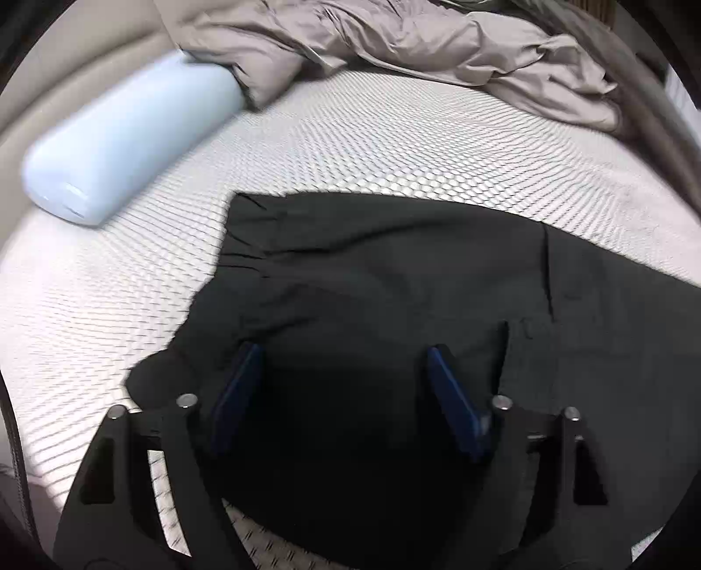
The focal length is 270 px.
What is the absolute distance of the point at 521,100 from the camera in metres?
0.358

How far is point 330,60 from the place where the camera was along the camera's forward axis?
0.388 meters

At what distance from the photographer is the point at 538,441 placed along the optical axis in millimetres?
53

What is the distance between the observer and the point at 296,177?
267 mm

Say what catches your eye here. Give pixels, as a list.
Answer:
- pants [394,280]
- mattress [350,145]

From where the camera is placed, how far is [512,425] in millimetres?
61

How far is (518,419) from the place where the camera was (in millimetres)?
63

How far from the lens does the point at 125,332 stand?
0.170m

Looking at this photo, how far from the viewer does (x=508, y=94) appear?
1.209ft
